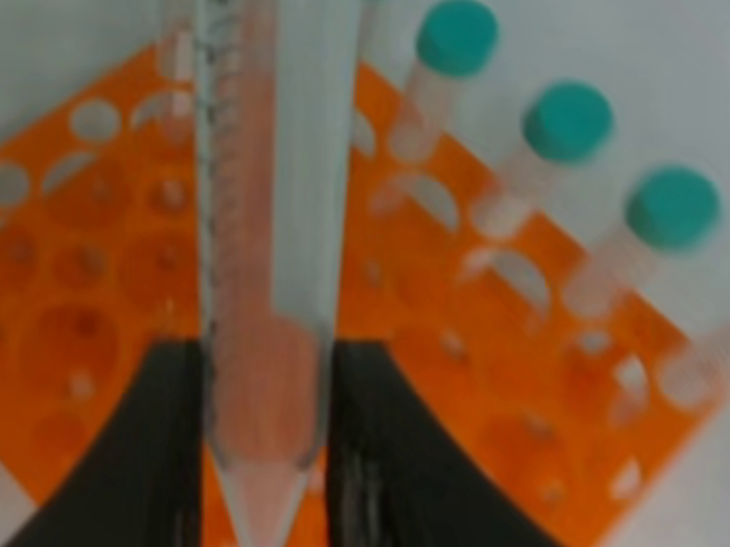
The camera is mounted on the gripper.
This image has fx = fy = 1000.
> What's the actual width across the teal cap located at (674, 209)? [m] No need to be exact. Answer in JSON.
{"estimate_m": 0.02}
